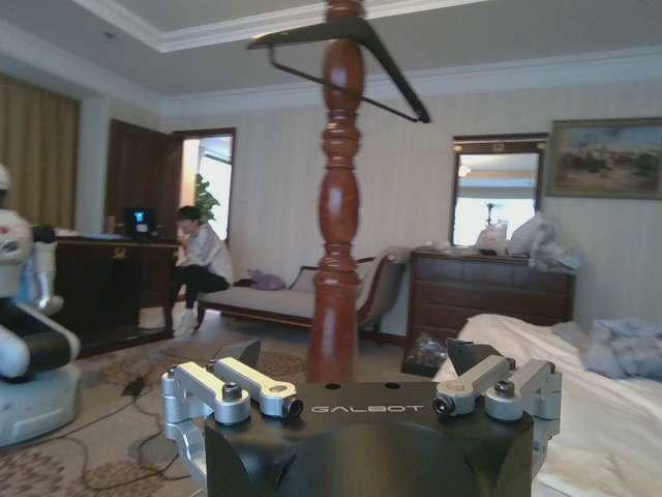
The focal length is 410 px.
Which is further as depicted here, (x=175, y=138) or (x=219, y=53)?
(x=175, y=138)

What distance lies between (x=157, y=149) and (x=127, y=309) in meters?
2.107

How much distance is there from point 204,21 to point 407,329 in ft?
9.706

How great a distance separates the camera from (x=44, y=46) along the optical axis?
3542 mm

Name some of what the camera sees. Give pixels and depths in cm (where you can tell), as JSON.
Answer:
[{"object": "clothes hanger", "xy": [345, 56]}, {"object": "carved wooden post", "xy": [337, 228], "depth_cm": 72.2}]

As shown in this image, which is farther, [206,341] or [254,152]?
[254,152]

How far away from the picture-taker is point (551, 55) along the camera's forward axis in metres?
3.159

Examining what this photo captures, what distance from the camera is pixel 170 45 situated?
3484 millimetres

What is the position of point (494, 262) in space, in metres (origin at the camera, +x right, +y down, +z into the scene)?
(1.180, 0.063, 2.956)

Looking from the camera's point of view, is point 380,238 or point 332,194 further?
point 380,238

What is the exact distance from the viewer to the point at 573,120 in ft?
10.436

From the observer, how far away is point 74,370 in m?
1.821

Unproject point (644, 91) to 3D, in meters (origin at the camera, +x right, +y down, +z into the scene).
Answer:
(2.324, -1.206, 3.008)

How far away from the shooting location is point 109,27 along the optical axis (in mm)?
3184

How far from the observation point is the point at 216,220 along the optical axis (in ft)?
15.702

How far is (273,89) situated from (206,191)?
145.1 cm

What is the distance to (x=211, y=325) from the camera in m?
3.797

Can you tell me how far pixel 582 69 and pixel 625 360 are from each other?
3.069 meters
